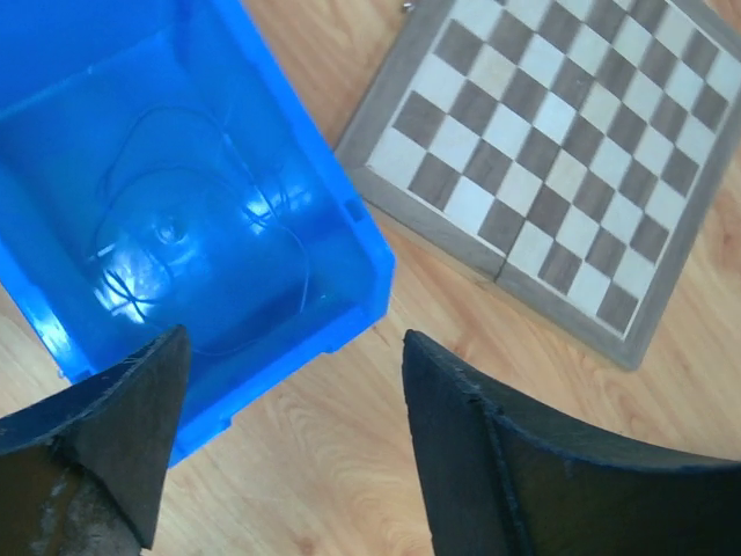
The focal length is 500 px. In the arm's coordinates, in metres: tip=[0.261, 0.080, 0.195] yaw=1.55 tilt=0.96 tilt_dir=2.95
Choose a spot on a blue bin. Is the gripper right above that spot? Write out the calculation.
Blue bin: at (98, 122)
Where the gripper would land: (223, 321)
Gap right in the picture ≈ -0.080 m
Gap up in the picture ≈ 0.122 m
Picture right, in the arm's axes = (cos(yaw), sin(yaw)) = (cos(1.55), sin(1.55)) = (0.021, 1.000)
Picture up, in the arm's axes = (-sin(yaw), cos(yaw)) = (-1.000, 0.021)
Move = gap right * picture right + gap up * picture up = -0.080 * (0.021, 1.000) + 0.122 * (-1.000, 0.021) = (-0.124, -0.077) m
New position = tip + move = (0.261, 0.080) + (-0.124, -0.077) = (0.137, 0.003) m
Distance to move = sqrt((-0.124)^2 + (-0.077)^2) = 0.146 m
Lined up (within 0.02 m)? 0.146 >= 0.02, so no
